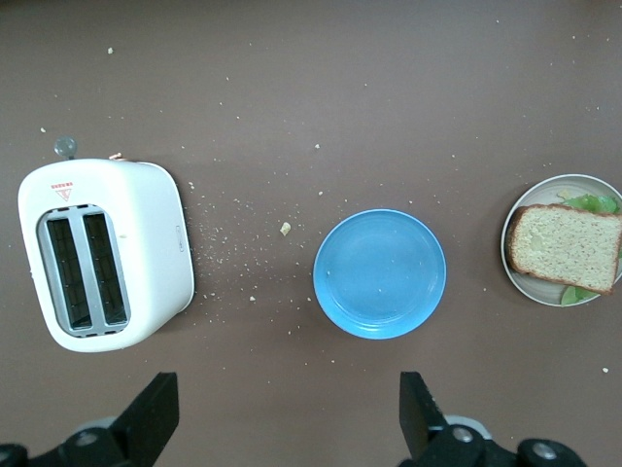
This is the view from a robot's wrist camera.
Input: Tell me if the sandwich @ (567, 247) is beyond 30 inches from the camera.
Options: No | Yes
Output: No
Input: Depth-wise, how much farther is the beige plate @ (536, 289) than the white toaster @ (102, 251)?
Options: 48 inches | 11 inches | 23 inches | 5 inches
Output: 5 inches
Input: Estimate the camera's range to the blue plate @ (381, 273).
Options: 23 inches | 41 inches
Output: 23 inches
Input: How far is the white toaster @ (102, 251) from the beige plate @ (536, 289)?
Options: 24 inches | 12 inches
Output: 24 inches
